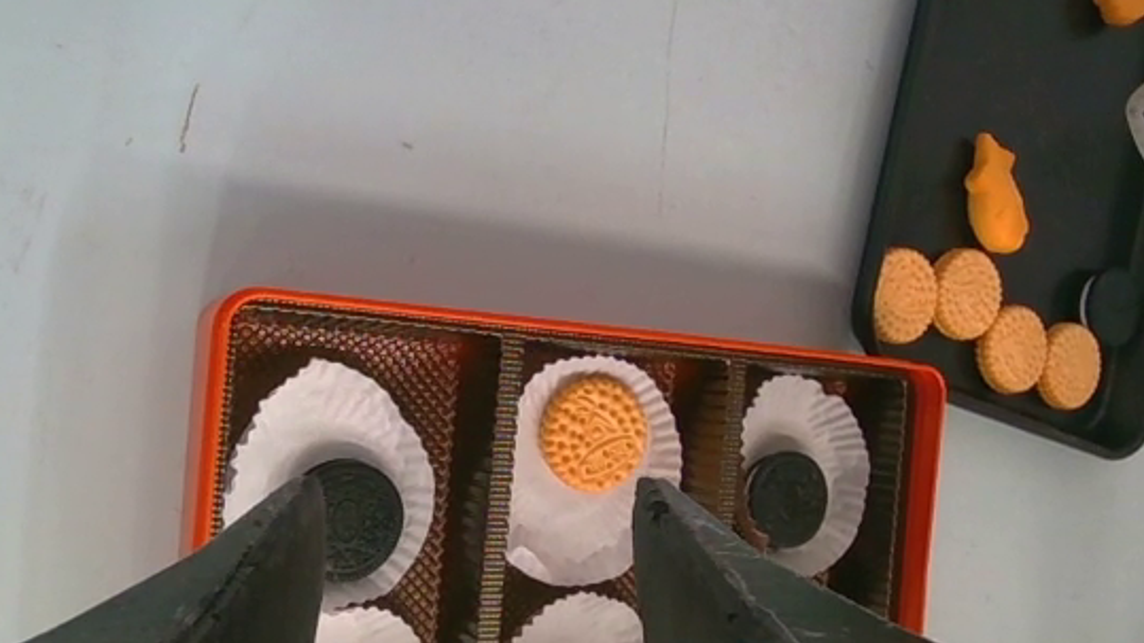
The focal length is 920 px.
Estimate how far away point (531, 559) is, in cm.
37.9
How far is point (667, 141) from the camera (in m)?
0.415
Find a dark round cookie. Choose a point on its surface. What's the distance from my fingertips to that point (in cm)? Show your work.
Where the fingertips would meet: pixel (476, 496), depth ≈ 14.9 cm
Dark round cookie: pixel (366, 516), depth ≈ 35.1 cm
Forward = object depth - fingertip depth = 35.1 - 14.9 = 20.2 cm
Right of the fingertips ≈ -4.5 cm
Down from the fingertips ≈ 3.2 cm
Straight-line distance = √(forward² + right² + down²) = √(20.2² + (-4.5)² + 3.2²) = 20.9 cm
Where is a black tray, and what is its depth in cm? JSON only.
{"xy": [1015, 71], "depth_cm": 50.3}
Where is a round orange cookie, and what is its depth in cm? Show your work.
Pixel: (591, 427)
Edges: (553, 473), (633, 393)
Size in pixels = √((633 - 553)² + (473 - 393)²) = 113 px
Real size ≈ 4.9 cm
Distance from the camera = focal length · real size / size in pixels = 920 · 4.9 / 113 = 39.9 cm
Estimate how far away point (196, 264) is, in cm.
33.6
